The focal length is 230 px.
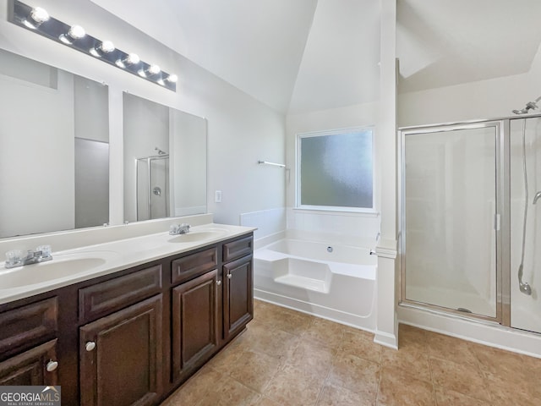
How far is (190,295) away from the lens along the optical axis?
1.40 m

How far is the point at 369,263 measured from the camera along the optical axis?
9.60ft

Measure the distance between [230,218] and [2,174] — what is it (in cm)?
171

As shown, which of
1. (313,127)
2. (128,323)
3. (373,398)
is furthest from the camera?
(313,127)

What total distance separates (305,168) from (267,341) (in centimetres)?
251

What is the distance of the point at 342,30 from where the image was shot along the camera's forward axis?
2.38m

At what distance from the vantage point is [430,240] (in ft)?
7.84

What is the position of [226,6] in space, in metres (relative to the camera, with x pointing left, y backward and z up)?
(0.36, -1.89, 1.62)

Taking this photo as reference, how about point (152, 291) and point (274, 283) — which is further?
point (274, 283)

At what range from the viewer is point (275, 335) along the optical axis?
1.97m

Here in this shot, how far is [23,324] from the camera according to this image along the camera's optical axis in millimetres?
791

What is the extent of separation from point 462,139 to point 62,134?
320 centimetres

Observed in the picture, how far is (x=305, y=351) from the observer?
5.82 feet

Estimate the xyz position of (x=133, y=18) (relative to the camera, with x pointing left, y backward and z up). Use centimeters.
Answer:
(97, -164, 132)

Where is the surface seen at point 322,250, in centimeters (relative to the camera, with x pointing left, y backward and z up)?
(-74, -327, -68)

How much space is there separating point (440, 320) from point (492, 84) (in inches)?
97.1

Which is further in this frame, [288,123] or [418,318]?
[288,123]

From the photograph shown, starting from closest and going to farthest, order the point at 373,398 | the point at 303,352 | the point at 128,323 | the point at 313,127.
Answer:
1. the point at 128,323
2. the point at 373,398
3. the point at 303,352
4. the point at 313,127

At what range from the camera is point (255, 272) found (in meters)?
2.60

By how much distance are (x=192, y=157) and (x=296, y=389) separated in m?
1.95

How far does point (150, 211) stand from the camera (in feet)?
5.88

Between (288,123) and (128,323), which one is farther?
(288,123)

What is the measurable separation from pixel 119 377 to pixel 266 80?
2959mm
